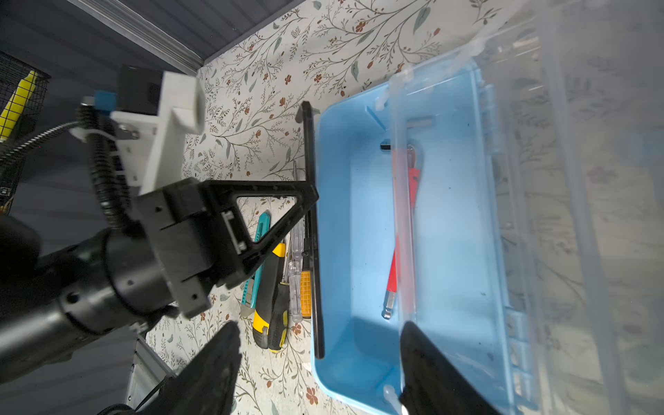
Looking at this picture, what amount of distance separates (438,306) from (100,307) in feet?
0.847

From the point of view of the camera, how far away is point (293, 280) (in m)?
0.322

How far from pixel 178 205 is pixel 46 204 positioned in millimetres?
622

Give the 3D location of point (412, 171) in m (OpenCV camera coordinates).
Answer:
(0.100, -0.032, 0.254)

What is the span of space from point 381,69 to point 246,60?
353mm

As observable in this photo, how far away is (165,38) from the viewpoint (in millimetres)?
632

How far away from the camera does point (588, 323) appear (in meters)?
0.171

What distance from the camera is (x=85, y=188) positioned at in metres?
0.537

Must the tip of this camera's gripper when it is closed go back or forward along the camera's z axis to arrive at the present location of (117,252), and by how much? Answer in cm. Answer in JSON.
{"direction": "forward", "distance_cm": 3.8}

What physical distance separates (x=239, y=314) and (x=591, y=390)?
1.342 feet

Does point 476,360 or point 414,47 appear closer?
point 476,360

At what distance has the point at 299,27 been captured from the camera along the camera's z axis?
1.409 feet

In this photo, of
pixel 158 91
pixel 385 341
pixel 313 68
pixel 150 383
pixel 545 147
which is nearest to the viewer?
pixel 158 91

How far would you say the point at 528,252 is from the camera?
0.196 meters

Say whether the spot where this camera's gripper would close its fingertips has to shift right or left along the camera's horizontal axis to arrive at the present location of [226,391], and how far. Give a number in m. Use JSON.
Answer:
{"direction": "left", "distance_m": 0.032}

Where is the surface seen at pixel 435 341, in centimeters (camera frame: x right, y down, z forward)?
(11.0, 12.5, 22.3)

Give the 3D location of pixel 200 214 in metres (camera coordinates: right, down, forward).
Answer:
(-0.066, 0.006, 0.130)

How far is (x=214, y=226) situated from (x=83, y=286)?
72mm

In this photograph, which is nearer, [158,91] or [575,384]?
[158,91]

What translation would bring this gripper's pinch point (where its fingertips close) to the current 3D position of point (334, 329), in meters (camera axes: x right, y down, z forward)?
(0.017, 0.076, 0.153)

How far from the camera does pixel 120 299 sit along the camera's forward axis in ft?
0.424

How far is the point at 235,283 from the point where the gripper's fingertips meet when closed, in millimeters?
68

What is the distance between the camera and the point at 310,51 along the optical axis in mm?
403

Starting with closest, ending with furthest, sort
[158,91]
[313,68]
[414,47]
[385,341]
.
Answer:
[158,91]
[385,341]
[414,47]
[313,68]

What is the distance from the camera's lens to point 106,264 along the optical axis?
0.425ft

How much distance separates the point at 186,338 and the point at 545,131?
635 millimetres

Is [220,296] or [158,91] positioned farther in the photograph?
[220,296]
